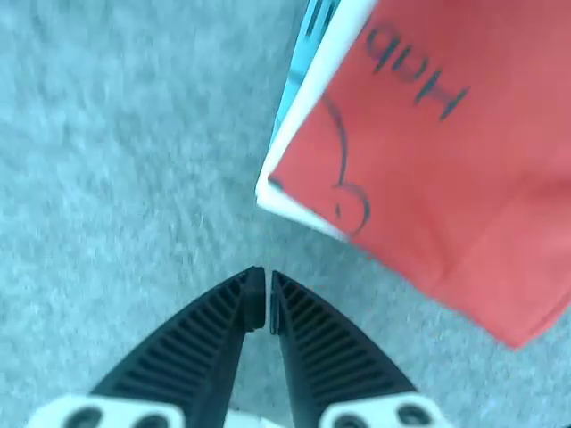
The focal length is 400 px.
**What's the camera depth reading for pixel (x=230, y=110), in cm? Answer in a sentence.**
The camera is separated from pixel (x=230, y=110) by 21 cm.

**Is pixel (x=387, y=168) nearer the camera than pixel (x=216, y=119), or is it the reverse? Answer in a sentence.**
Of pixel (x=216, y=119) and pixel (x=387, y=168), the one nearer the lens is pixel (x=387, y=168).

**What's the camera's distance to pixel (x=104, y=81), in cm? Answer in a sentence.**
The camera sees pixel (x=104, y=81) at a depth of 21 cm.

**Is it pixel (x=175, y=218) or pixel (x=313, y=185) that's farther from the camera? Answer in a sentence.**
Between pixel (x=175, y=218) and pixel (x=313, y=185), the more distant from the lens is pixel (x=175, y=218).

